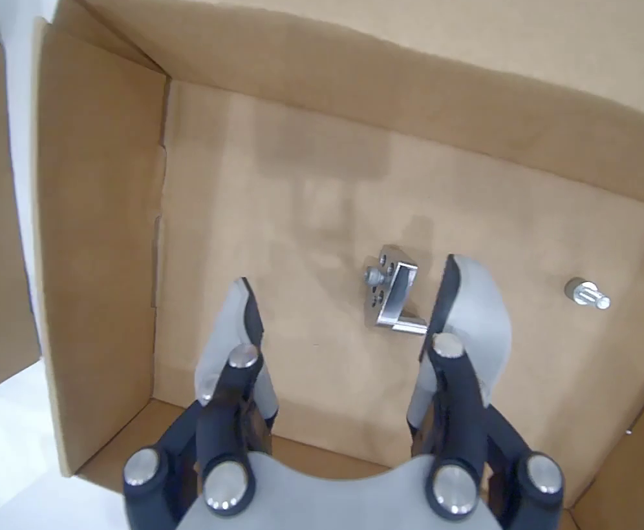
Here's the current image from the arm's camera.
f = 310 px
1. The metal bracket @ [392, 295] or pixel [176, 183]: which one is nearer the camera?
The metal bracket @ [392, 295].
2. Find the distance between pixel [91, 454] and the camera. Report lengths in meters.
0.16 meters.
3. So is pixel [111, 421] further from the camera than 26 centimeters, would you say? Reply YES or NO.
NO.
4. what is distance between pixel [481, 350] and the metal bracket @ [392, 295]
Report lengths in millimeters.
60 millimeters.
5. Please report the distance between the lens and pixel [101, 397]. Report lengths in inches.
6 inches.
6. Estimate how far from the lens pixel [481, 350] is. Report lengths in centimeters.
9 centimeters.
